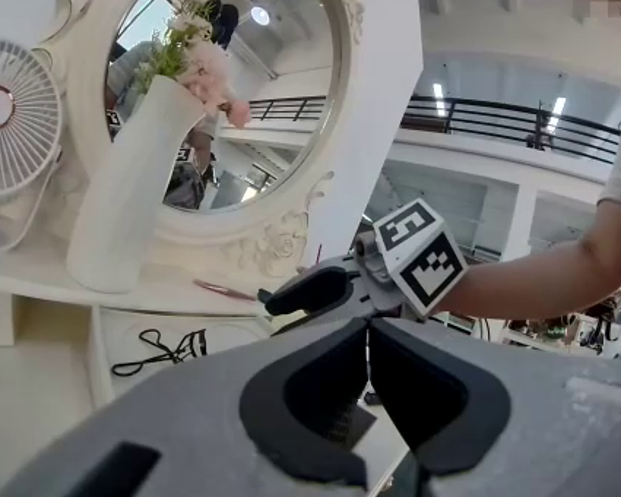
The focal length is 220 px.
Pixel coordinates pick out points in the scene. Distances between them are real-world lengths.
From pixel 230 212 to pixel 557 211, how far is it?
160.90 inches

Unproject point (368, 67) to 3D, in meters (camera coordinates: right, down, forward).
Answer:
(0.144, -0.521, 0.495)

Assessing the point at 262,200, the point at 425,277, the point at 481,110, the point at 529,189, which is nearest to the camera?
the point at 425,277

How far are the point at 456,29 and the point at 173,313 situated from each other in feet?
17.27

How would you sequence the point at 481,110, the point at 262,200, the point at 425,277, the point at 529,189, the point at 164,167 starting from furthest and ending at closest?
the point at 481,110 > the point at 529,189 > the point at 262,200 > the point at 164,167 > the point at 425,277

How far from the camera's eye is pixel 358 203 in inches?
31.54

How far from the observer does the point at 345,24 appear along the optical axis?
376 millimetres

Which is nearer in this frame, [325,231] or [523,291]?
[523,291]

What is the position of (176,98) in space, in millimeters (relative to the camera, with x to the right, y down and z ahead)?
(-156, -153, 201)

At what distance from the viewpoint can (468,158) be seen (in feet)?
6.90

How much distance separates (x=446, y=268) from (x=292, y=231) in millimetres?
414

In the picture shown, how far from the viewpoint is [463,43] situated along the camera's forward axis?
2.21 metres

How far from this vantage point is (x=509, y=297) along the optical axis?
7.07 inches

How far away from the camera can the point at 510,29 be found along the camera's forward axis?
163.9cm

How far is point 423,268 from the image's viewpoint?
0.539 ft

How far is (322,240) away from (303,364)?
0.60m

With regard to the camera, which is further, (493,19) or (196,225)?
(493,19)

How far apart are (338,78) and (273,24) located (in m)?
0.21

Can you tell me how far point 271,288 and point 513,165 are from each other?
2.88m

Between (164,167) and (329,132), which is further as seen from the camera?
(329,132)

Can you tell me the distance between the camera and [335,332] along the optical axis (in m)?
0.10

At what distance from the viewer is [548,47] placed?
50.89 inches

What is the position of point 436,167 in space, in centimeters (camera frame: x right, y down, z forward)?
(156.9, -101.6, 236.2)
